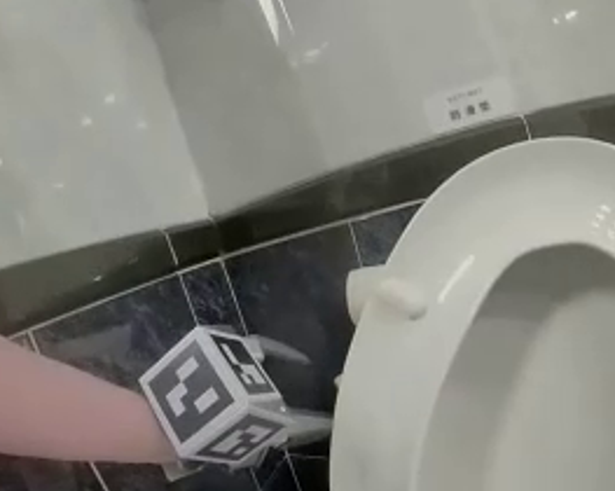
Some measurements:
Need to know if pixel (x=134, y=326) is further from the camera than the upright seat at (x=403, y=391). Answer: yes
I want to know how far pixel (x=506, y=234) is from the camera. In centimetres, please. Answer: 21.4 cm.
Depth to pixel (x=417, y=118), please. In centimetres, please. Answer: Looks like 42.7 cm.
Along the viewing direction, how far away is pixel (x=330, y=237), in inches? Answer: Depth: 19.7 in.
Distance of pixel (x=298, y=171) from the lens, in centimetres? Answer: Pixel (x=298, y=171) sits about 50.0 cm away.
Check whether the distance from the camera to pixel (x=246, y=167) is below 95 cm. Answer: yes
